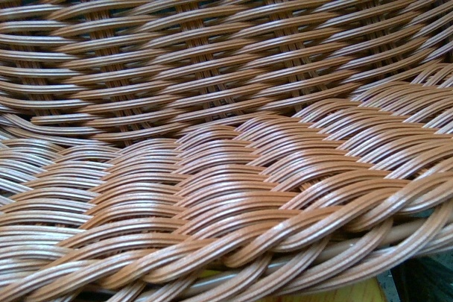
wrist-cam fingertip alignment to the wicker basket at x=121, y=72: 50 millimeters to the left, 51 millimeters up
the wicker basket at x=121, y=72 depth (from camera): 105 millimeters
